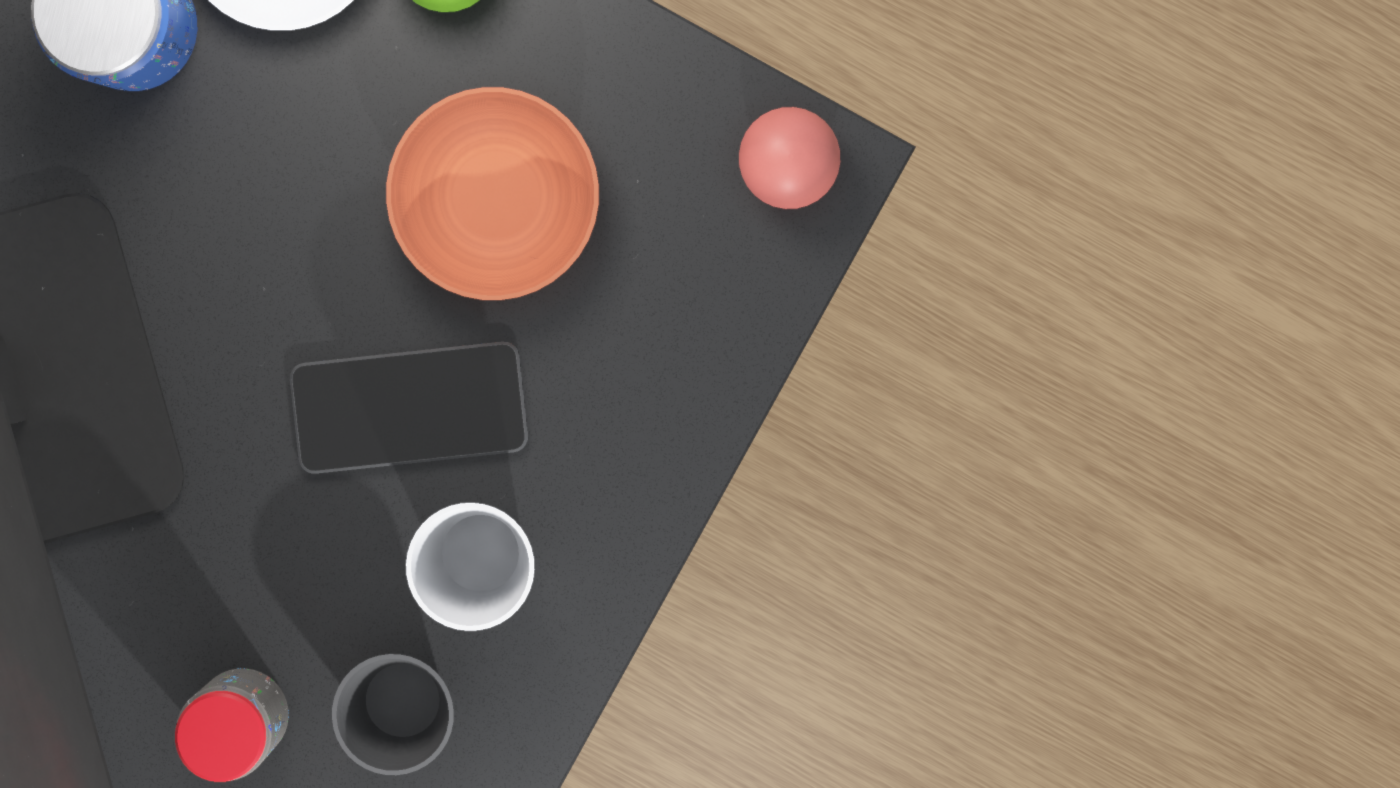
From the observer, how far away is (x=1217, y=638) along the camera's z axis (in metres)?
3.23

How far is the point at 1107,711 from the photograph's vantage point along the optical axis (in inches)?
127.12

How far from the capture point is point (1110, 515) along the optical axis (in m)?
3.22

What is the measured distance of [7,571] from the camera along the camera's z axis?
6.688ft

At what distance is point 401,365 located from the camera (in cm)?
226.0

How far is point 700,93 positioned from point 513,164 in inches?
5.24

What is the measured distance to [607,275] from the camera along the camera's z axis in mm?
2266

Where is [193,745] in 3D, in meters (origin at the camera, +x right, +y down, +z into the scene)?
(-0.322, 0.224, 2.162)

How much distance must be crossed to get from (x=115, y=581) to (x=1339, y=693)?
1.39m

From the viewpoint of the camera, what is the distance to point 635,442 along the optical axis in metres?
2.27

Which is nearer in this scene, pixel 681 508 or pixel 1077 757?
pixel 681 508

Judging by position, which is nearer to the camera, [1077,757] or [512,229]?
[512,229]

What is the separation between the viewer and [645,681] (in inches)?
127.09

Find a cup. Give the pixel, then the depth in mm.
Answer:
(392, 714), 2274 mm

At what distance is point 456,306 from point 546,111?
14.7cm

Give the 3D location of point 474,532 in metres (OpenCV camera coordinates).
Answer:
(-0.151, 0.093, 2.269)

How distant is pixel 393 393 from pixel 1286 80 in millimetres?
1245

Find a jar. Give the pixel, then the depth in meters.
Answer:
(231,725), 2.162 meters

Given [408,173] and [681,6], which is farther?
[681,6]
